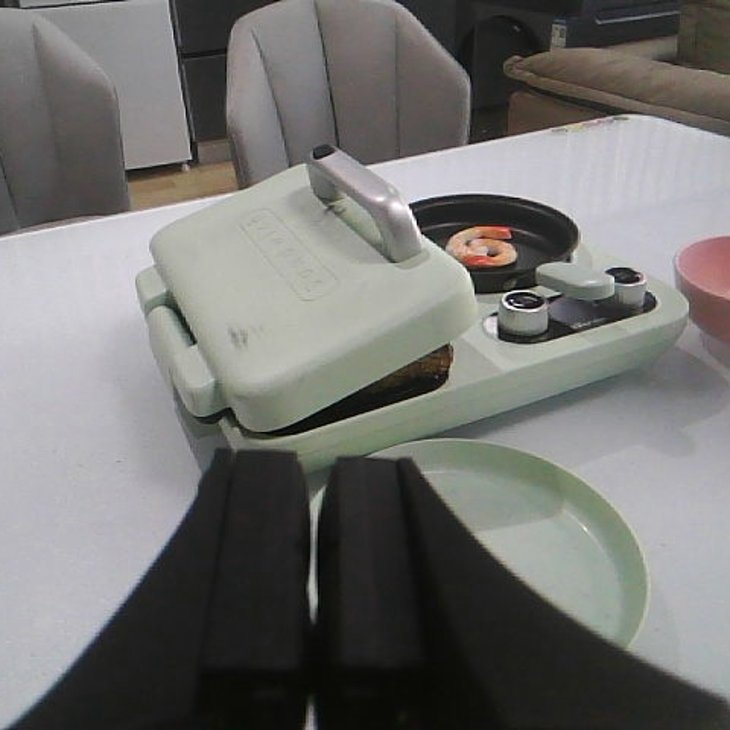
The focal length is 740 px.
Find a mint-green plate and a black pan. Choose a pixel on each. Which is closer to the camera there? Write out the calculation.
Mint-green plate: at (533, 513), depth ≈ 44.6 cm
Black pan: at (543, 234), depth ≈ 65.0 cm
Compare the depths: 44.6 < 65.0
Answer: mint-green plate
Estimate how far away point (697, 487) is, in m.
0.466
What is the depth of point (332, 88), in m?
1.473
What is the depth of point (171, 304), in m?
0.551
